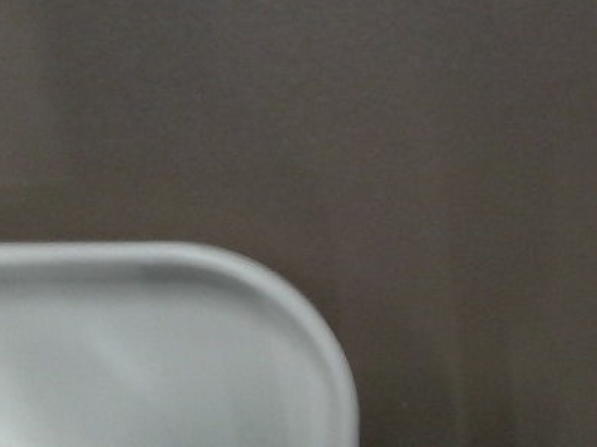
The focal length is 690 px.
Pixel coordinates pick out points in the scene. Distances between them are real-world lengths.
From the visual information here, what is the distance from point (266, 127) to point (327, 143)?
1.1 centimetres

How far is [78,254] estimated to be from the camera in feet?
0.42

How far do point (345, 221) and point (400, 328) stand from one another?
0.078 ft

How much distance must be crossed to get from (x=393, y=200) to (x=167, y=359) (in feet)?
0.17

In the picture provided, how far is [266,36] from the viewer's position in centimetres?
12.2

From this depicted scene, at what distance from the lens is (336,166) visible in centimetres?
12.6

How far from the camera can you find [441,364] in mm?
133

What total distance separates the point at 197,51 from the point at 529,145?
0.201 ft

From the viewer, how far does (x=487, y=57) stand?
0.12 metres

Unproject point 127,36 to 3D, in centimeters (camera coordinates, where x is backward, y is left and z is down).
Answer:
(-12.3, 2.9, -3.2)

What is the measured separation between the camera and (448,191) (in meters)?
0.13

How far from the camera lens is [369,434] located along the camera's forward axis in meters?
0.14

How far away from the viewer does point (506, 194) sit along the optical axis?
126 millimetres

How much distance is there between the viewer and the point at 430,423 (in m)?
0.14

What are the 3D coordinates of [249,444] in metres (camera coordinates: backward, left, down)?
(-0.133, 0.009, 0.043)

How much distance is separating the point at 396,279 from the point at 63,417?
6.9cm

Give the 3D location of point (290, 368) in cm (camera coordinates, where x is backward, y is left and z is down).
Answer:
(-13.1, 0.2, 2.8)

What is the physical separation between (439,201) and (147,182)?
54 mm
